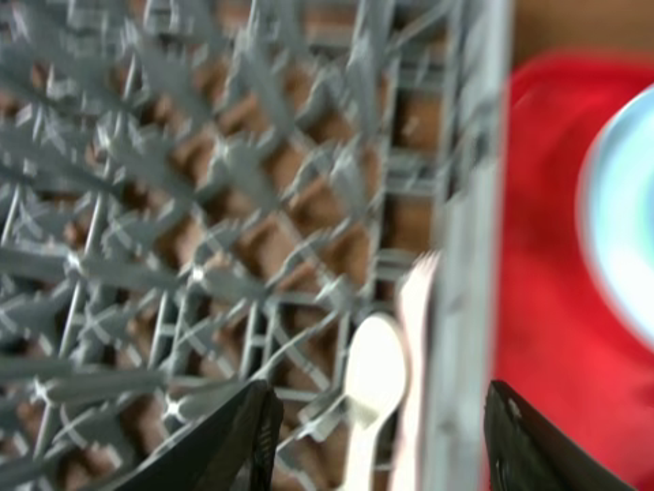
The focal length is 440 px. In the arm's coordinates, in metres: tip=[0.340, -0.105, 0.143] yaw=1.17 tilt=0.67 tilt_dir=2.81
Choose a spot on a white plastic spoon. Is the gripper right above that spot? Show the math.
White plastic spoon: pixel (376, 374)
Going straight down, the gripper lands at: (393, 369)
Gap right in the picture ≈ -0.008 m
Gap up in the picture ≈ -0.004 m
Picture right, in the arm's axes = (cos(yaw), sin(yaw)) = (cos(1.17), sin(1.17)) = (0.390, 0.921)
Picture up, in the arm's axes = (-sin(yaw), cos(yaw)) = (-0.921, 0.390)
Move = gap right × picture right + gap up × picture up = -0.008 × (0.390, 0.921) + (-0.004) × (-0.921, 0.390) = (0.001, -0.009) m
New position = tip + move = (0.340, -0.105) + (0.001, -0.009) = (0.341, -0.114) m
Length of the move = √(0.001² + (-0.009)²) = 0.009 m
Lined up (within 0.02 m)? 0.009 < 0.02, so yes
